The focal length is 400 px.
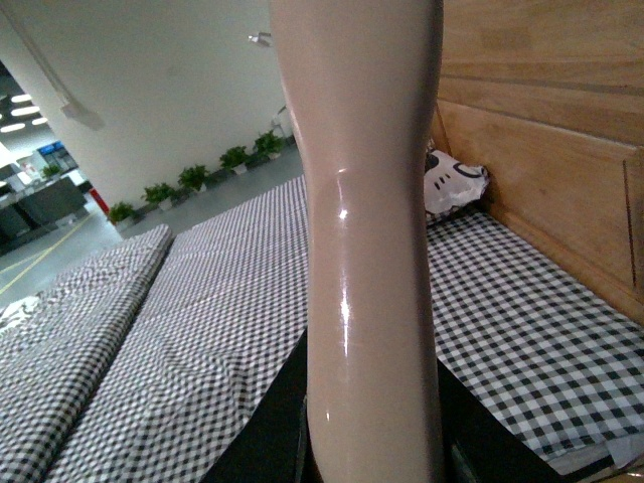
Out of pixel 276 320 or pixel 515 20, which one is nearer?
pixel 515 20

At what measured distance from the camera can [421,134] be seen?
83mm

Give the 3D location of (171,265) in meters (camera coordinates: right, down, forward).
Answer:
(-0.547, 0.068, 1.451)

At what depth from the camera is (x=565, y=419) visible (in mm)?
465

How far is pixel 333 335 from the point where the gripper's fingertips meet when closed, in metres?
0.031

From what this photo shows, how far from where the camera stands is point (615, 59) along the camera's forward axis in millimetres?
409

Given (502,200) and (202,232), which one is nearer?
(502,200)

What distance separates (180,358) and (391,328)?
0.931m

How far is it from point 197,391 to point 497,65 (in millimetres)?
778

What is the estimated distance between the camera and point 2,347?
1.213 metres

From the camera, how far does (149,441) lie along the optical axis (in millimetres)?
715

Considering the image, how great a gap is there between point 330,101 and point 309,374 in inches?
2.16

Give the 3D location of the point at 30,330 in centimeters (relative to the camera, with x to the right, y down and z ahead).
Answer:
(-91.2, 26.3, 124.0)

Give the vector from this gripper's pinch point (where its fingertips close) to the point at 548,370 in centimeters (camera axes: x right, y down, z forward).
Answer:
(28.9, 14.0, 42.0)

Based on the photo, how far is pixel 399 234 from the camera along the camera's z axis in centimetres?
7.5

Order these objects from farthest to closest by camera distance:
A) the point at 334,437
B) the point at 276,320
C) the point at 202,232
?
the point at 202,232 → the point at 276,320 → the point at 334,437

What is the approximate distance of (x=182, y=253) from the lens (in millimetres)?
1512

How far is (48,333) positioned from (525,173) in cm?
132.2

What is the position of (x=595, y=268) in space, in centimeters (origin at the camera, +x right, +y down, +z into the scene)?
(39.3, 3.1, 57.3)

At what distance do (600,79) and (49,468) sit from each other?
108.1cm

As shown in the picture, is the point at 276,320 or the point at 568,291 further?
the point at 276,320

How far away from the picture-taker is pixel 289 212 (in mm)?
1366

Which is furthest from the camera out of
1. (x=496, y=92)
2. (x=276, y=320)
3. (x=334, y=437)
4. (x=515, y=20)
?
(x=276, y=320)

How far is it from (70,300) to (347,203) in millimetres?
1561

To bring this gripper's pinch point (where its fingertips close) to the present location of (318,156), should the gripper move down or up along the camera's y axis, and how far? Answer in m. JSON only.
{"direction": "up", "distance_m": 0.041}

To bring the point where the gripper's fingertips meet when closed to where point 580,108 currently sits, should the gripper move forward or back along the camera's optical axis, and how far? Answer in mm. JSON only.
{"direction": "forward", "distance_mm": 385}

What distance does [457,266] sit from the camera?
77.4 centimetres
